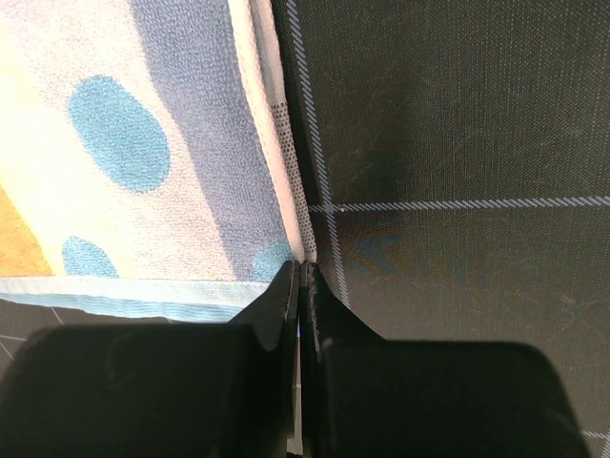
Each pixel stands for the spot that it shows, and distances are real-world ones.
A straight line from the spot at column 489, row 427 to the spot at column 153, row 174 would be 5.8 in long.
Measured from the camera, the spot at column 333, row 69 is 4.6 in away.
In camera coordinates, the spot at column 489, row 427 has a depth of 1.2 in.
